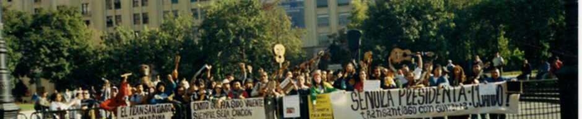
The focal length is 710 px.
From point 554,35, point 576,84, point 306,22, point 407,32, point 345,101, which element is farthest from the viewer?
point 306,22

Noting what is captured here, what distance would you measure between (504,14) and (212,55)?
74.9 ft

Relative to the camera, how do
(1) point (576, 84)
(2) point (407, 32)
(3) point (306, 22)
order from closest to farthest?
1. (1) point (576, 84)
2. (2) point (407, 32)
3. (3) point (306, 22)

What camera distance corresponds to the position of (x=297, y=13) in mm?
77938

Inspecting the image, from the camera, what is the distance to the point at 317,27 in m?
78.4

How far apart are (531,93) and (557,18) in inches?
1433

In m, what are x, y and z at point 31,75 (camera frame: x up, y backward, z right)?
(-1.46, -63.28, -23.09)

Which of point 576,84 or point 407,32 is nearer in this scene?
point 576,84

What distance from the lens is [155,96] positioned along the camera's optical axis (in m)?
12.7

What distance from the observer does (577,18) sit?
28.0 ft

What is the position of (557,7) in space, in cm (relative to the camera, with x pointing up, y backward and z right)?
(334, -4534, 1702)

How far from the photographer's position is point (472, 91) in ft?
37.9

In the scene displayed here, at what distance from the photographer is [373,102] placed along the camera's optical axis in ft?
38.1

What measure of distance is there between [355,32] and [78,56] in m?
50.8

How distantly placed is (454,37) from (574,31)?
48.0 m

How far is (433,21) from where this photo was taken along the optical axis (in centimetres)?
5638

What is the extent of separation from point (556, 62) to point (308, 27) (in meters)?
56.1

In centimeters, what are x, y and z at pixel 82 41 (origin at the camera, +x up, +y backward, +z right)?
(165, -6400, -1877)

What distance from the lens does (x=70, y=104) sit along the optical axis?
21938 millimetres

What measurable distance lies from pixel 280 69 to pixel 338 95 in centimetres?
335

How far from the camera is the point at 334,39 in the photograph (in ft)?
230

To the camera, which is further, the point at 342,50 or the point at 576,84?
the point at 342,50

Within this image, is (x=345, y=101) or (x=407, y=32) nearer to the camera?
(x=345, y=101)
